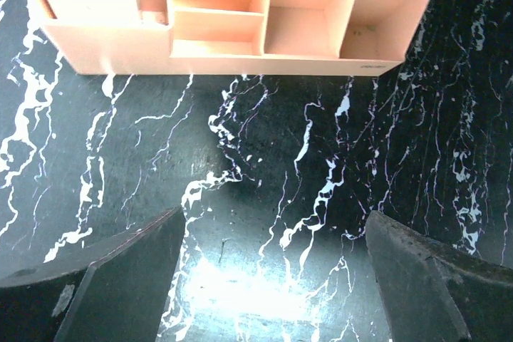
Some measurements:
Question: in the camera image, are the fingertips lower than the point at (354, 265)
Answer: No.

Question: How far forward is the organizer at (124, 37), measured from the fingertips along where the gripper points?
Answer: 0.135 meters.

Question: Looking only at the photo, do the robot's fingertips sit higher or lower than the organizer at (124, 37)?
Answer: Lower.

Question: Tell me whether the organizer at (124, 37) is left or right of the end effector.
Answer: Left.

